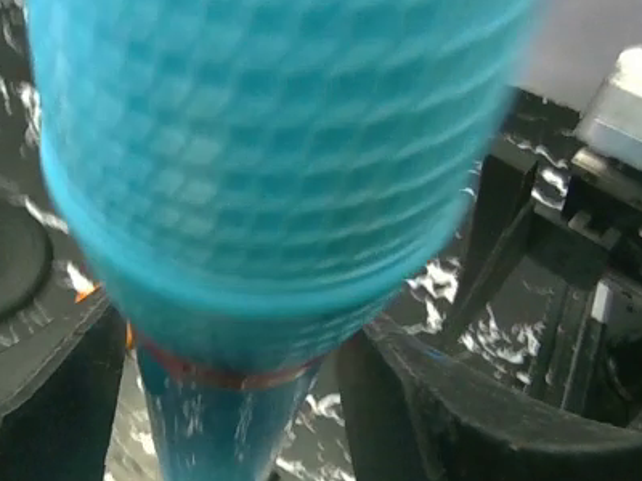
the spot at pixel (92,165) vs the spot at pixel (76,323), which is further away
Tell me briefly.
The spot at pixel (76,323) sits farther back.
How far back from the lens is the spot at pixel (618,18), in centimetres? Tell me briefly.
Maybe 60 centimetres.
depth of the spot at pixel (16,476)
Give it in centimetres. Tell me briefly.
About 7 centimetres.
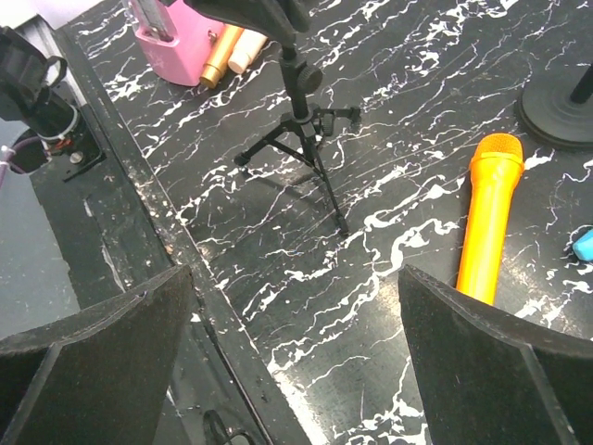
the spot at pixel (96,419) vs the spot at pixel (570,262), which is further away
Tell me briefly.
The spot at pixel (570,262) sits farther back.
How far back from the lens is the spot at pixel (28,221), in centimetres? Tell me briefly.
Maybe 50 centimetres.
depth of the spot at pixel (152,243)
Give it in centimetres. Tell me briefly.
About 45 centimetres.
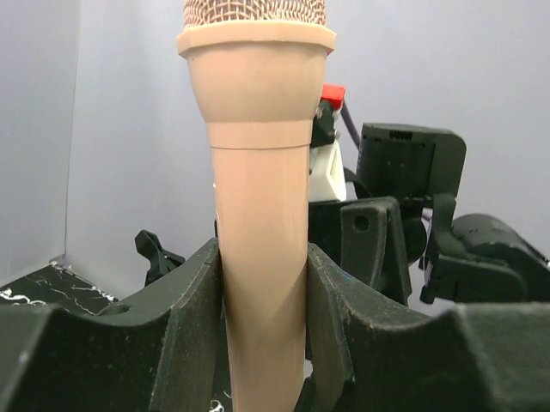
the spot at pixel (76,138) vs the spot at pixel (309,83), which is further away
Tell me briefly.
The spot at pixel (76,138) sits farther back.
How far back from the lens is the spot at pixel (302,339), in centimetres? Tell me briefly.
Maybe 13 centimetres.
depth of the spot at pixel (454,63)
Give it in centimetres. Tell me briefly.
About 45 centimetres.
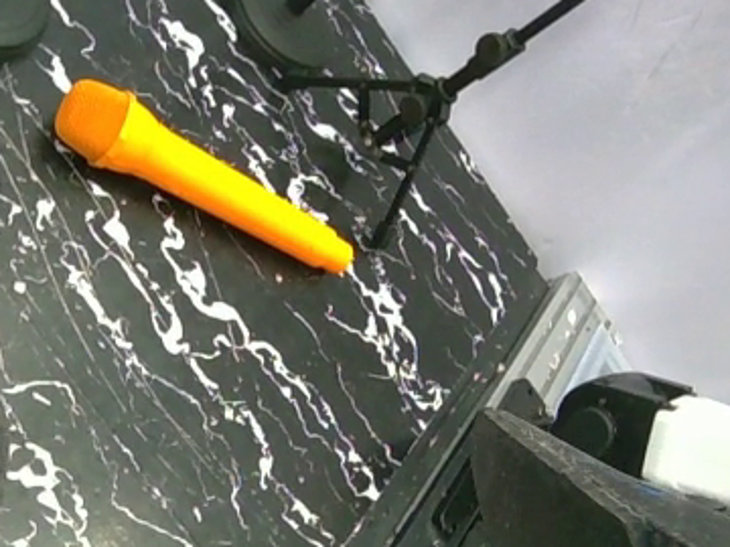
the spot at pixel (299,404) vs the spot at pixel (668,96), which is further away
Tell me briefly.
The spot at pixel (668,96) sits farther back.
How far back from the lens is the spot at pixel (288,438), in centimetres? Tell me briefly.
Maybe 52 centimetres.
depth of the spot at pixel (439,250)
Give it in centimetres. Tell me briefly.
About 73 centimetres.
